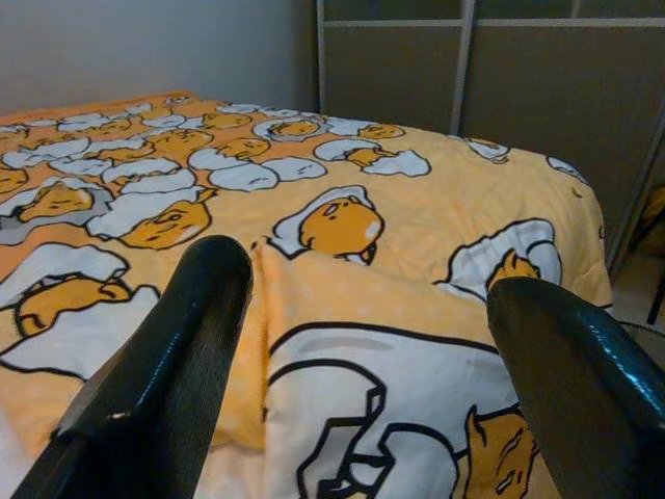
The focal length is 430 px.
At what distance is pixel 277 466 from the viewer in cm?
27.4

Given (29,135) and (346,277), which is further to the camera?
(29,135)

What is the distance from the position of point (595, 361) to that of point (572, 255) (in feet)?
2.229

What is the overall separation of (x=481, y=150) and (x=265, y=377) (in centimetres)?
68.4

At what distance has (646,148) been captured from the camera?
1.241m

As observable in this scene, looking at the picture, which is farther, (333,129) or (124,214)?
(333,129)

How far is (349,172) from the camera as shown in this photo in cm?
72.8

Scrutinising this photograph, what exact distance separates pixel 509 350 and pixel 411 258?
1.340 ft

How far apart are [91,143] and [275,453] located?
2.851 feet

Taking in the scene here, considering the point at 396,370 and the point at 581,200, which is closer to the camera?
the point at 396,370

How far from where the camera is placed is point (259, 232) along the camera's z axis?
0.554 metres

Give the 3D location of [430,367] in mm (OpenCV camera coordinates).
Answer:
(77, 95, 340)

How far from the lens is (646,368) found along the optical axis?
6.4 centimetres

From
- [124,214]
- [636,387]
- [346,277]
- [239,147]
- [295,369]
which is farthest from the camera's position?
[239,147]

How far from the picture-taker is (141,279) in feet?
1.524

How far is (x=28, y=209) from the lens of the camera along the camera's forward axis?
622 mm

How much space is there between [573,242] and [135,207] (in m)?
0.679

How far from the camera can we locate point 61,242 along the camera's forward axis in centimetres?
53.4

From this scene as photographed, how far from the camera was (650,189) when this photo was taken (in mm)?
1357

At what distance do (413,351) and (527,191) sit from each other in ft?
1.487

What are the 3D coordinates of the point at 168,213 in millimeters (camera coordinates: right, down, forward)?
(-241, -52, 609)

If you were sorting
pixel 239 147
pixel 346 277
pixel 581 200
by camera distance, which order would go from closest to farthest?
pixel 346 277 < pixel 581 200 < pixel 239 147

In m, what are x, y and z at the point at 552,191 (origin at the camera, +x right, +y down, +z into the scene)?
(0.361, -0.097, 0.700)
